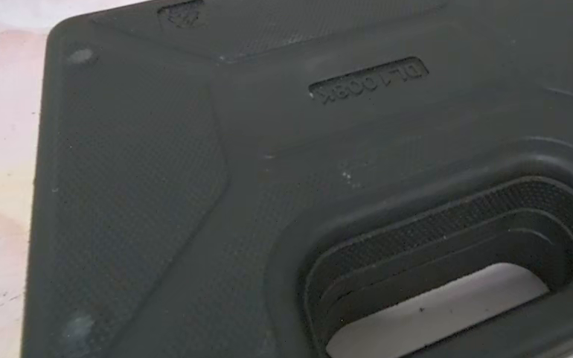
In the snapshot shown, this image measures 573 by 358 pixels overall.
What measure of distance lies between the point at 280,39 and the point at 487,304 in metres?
0.126

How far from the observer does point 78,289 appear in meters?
0.143

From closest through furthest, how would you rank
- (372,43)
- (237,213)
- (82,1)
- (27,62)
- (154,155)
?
(237,213) → (154,155) → (372,43) → (27,62) → (82,1)

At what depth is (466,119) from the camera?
15.9cm

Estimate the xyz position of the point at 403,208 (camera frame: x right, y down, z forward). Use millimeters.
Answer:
(35, 8, 143)

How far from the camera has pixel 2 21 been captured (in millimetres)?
358

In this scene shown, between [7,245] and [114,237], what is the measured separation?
0.114 meters

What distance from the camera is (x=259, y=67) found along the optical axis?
0.190 m

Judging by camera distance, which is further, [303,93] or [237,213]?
[303,93]

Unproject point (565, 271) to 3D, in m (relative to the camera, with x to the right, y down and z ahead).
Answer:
(0.090, 0.028, 0.150)

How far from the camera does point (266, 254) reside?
0.140 metres

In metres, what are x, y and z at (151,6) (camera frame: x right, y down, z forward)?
(-0.056, -0.070, 0.225)

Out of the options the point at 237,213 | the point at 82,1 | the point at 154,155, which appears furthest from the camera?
the point at 82,1

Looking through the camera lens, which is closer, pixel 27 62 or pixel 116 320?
pixel 116 320

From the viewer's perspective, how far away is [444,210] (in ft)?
0.470

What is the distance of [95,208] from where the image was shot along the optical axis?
0.525 ft

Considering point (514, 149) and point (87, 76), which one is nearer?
point (514, 149)

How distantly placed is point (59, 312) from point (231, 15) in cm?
12.5

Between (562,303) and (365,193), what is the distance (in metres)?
0.064

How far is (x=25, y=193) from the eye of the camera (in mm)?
259

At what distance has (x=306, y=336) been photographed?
12.7 cm

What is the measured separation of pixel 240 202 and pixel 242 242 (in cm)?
1.3

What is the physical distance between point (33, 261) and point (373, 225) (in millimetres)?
94
